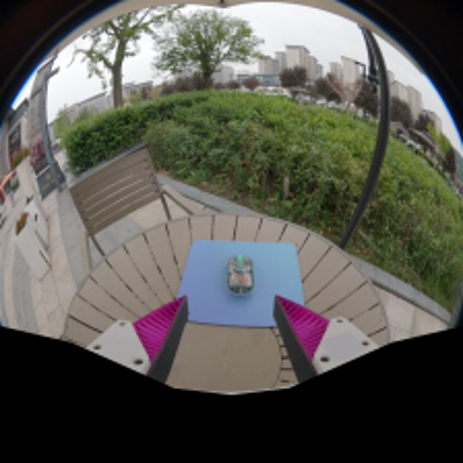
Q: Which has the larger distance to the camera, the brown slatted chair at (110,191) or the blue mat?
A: the brown slatted chair
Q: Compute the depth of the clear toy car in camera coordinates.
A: 36.4 cm
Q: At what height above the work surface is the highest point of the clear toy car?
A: 3.0 cm
